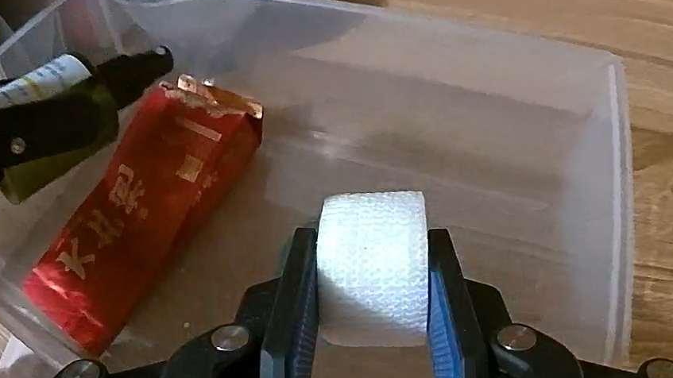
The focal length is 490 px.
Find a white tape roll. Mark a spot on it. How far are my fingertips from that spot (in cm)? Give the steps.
Where the fingertips would meet: at (370, 258), depth ≈ 12.9 cm
White tape roll: at (373, 237), depth ≈ 10.8 cm
Ahead = object depth - fingertip depth = 10.8 - 12.9 = -2.1 cm
Right of the fingertips ≈ 0.0 cm
Down from the fingertips ≈ -1.1 cm
Total distance = sqrt(ahead^2 + right^2 + down^2) = sqrt((-2.1)^2 + 0.0^2 + (-1.1)^2) = 2.4 cm
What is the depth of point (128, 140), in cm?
20.8
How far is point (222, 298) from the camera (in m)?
0.178
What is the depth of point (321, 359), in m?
0.162
